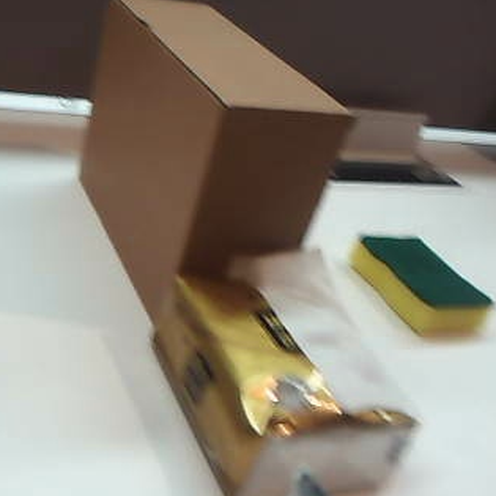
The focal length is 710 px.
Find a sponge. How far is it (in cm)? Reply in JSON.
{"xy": [429, 296], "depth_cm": 56.6}
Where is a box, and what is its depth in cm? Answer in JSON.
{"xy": [213, 144], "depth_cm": 41.4}
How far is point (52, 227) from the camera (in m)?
0.579
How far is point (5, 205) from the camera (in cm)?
59.2
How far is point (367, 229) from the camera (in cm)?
71.9
